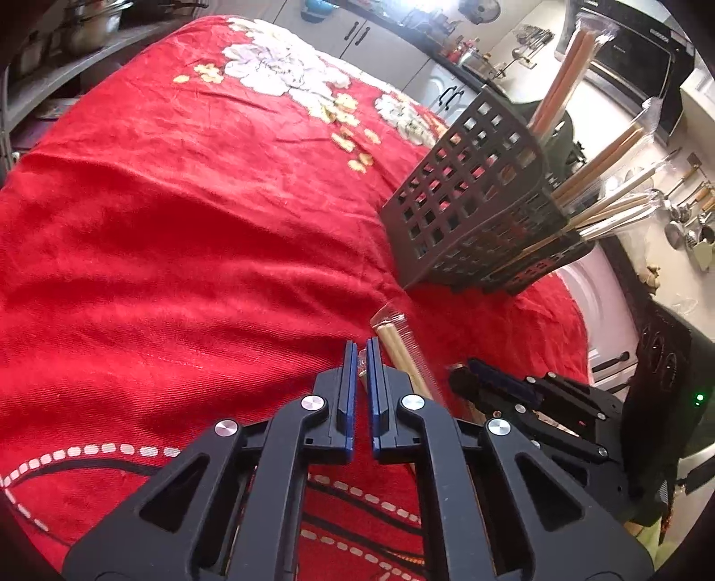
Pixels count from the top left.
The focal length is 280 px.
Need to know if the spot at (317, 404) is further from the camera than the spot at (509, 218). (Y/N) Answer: N
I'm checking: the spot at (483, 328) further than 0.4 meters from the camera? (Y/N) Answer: N
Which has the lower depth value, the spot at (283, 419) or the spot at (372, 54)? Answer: The spot at (283, 419)
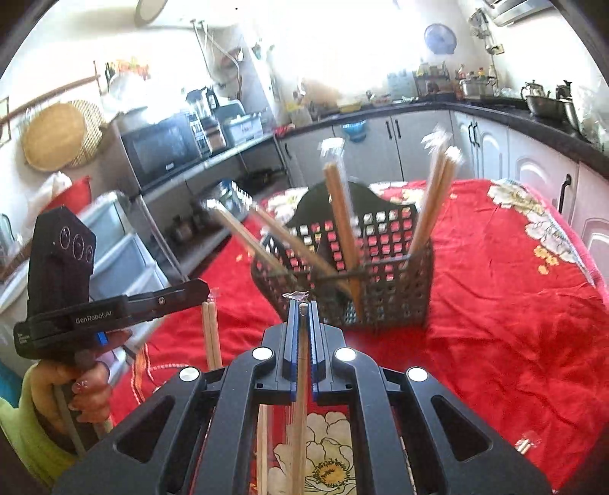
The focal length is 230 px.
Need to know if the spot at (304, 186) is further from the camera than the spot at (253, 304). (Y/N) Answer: Y
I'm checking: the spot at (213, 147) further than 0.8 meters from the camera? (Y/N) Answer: Y
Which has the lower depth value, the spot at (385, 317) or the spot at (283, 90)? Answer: The spot at (385, 317)
